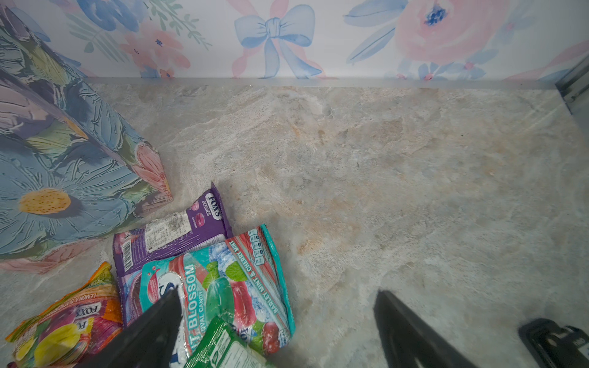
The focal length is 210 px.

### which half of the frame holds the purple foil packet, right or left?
left

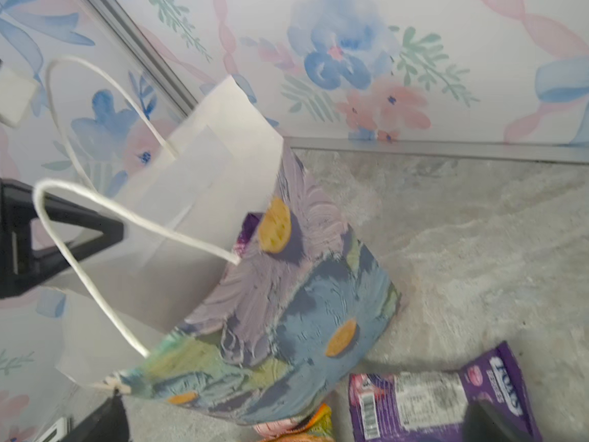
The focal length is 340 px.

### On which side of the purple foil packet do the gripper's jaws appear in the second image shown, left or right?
left

